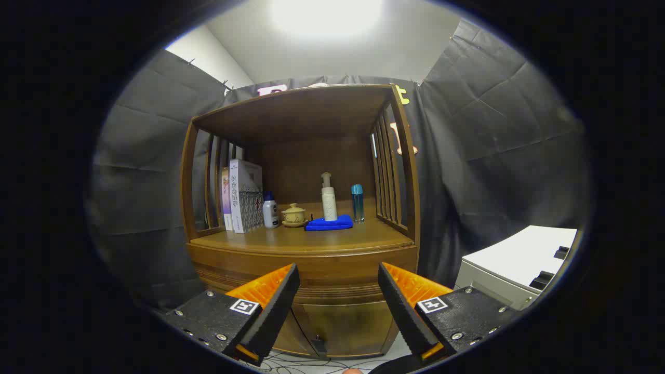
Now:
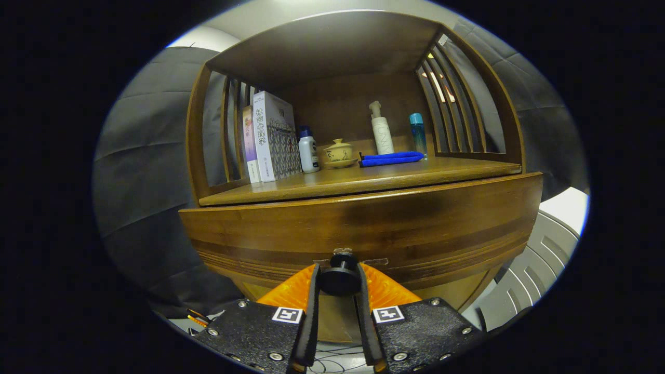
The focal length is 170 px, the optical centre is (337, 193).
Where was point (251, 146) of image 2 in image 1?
[227, 202]
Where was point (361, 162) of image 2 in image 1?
[305, 227]
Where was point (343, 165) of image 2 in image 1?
[295, 226]
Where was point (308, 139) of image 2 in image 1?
[270, 203]
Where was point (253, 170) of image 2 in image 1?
[228, 222]
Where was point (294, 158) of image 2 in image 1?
[260, 214]
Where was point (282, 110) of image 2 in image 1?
[253, 174]
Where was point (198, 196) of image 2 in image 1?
[189, 237]
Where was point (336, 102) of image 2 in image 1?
[297, 166]
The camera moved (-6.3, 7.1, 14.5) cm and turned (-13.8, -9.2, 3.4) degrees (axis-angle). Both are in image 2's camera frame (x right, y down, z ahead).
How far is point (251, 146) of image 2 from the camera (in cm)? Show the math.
Same point in image 1: (227, 202)
Lens distortion: too large to triangulate
Depth by eye: about 38.3 cm
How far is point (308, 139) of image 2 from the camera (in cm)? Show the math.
Same point in image 1: (270, 203)
Lens distortion: too large to triangulate
Depth by eye: about 40.5 cm
